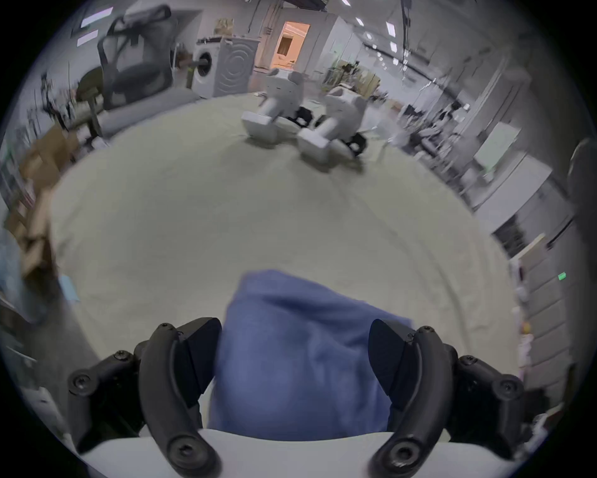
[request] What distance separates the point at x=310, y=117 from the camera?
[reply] approx. 14.4 in
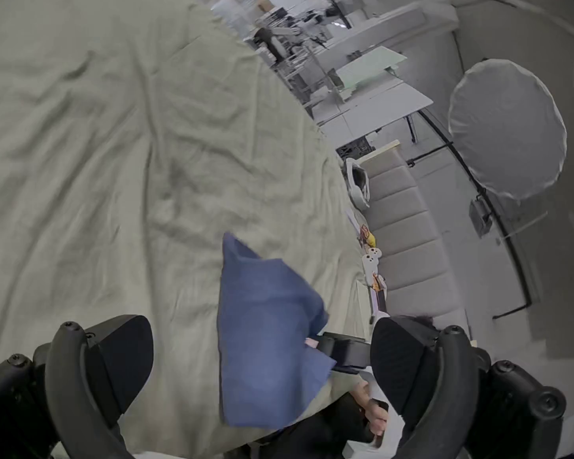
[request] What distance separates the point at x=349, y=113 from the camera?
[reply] approx. 123.7 in
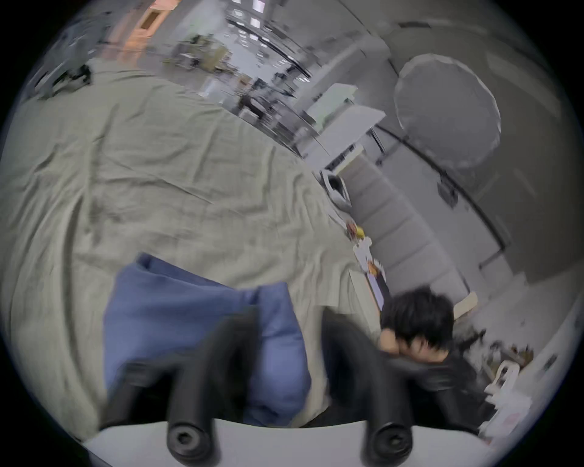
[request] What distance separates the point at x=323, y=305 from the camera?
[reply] approx. 13.8 in
